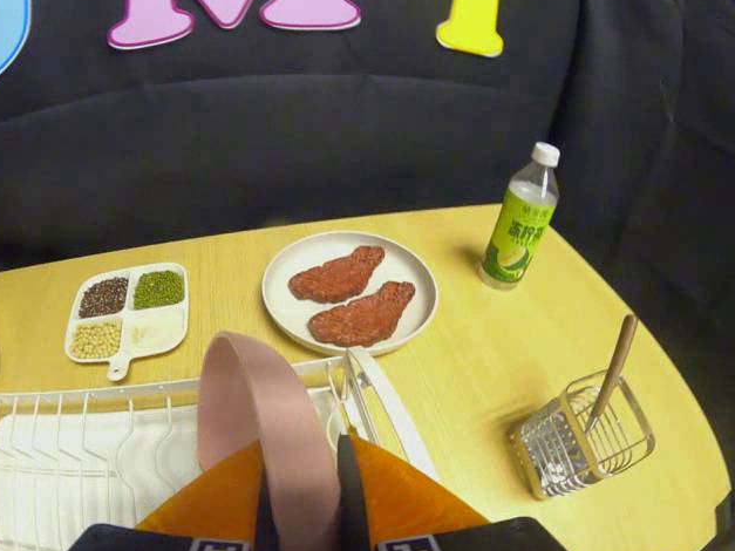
The estimated depth of the wooden table at [491, 378] from the camera is 37.7 cm.
Measured from the camera, the green-labelled bottle at [523, 219] is 41.2 cm away.
Straight-line distance, the wooden-handled spoon at [617, 356] to the spot at pixel [399, 359]: 21.8 cm.
Looking through the camera, the wooden-handled spoon at [617, 356] is about 25.8 cm away.
Looking through the camera, the spot at pixel [190, 151] is about 48.1 cm away.
Looking through the camera, the spot at pixel [392, 293] is about 43.9 cm away.
The nearer to the camera, of the spot at pixel [616, 285] and the spot at pixel [399, 359], is the spot at pixel [399, 359].
The range from the camera to the spot at pixel [204, 118] is 45.8 cm.
